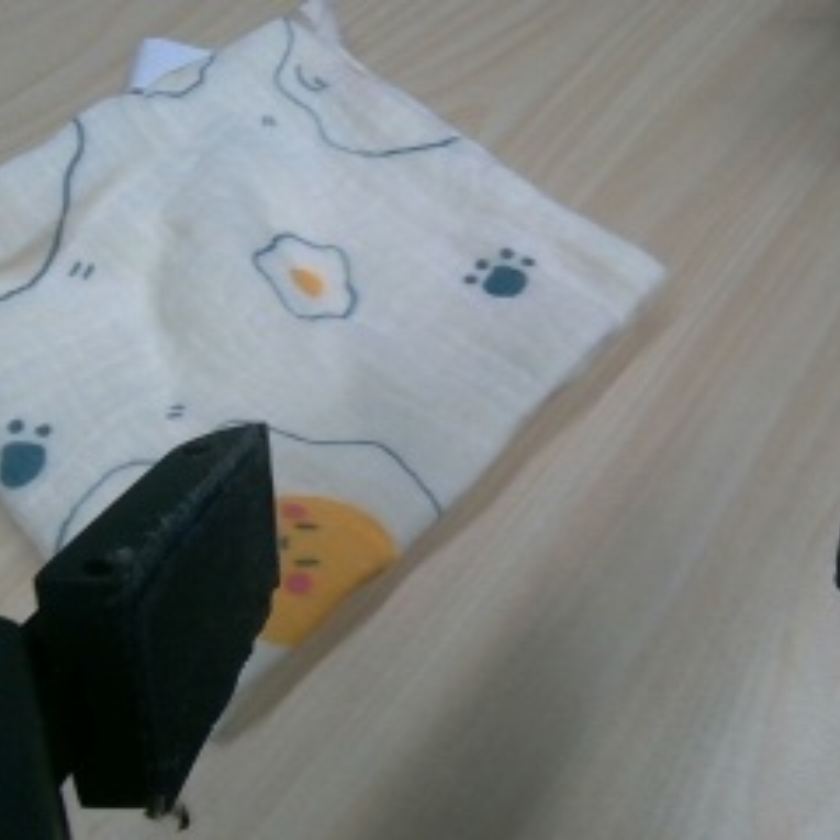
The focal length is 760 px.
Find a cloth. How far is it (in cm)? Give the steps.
Position in the image: (260, 299)
Edges: (14, 517), (433, 115)
Size in the image = √((433 − 14)² + (517 − 115)²) = 581 px
Actual size ≈ 14.9 cm
Distance from the camera = focal length × actual size / size in the image = 760 × 14.9 / 581 = 19.5 cm
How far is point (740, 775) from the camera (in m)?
0.148
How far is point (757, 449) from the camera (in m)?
0.190
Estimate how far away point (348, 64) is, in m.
0.233
